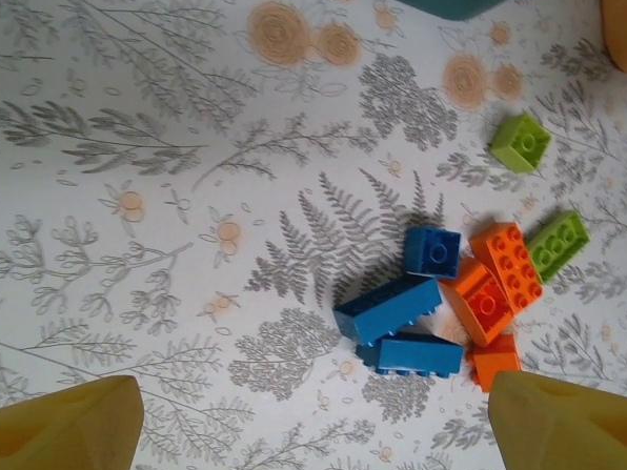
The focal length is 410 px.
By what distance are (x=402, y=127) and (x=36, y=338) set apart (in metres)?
0.26

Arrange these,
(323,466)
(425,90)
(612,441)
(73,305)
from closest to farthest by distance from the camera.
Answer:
1. (612,441)
2. (73,305)
3. (323,466)
4. (425,90)

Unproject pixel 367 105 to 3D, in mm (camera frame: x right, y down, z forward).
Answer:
(37, -89, 284)

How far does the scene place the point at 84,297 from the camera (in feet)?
0.73

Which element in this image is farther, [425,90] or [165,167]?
[425,90]

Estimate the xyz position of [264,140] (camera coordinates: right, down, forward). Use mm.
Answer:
(-31, -59, 258)

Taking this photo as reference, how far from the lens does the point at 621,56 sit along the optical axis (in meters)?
0.36

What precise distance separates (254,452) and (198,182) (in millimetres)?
173

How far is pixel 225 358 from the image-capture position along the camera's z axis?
24.9 centimetres

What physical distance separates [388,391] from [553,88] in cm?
28.3

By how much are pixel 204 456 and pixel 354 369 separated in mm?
109

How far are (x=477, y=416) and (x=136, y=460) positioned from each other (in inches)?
9.71

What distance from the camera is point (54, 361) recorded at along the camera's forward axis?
0.710 feet

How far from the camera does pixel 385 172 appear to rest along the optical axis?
0.946 feet

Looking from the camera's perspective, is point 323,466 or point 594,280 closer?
point 323,466

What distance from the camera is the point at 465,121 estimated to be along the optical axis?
0.31 meters

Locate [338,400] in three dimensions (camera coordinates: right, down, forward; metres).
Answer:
(0.017, 0.112, 0.276)

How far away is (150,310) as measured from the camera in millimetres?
234

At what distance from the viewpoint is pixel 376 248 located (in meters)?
0.29

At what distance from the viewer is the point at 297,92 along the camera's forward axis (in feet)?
0.87

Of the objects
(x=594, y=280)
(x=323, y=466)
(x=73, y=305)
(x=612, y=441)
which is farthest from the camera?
(x=594, y=280)

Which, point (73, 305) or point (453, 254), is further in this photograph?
point (453, 254)

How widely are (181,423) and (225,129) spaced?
7.02 inches
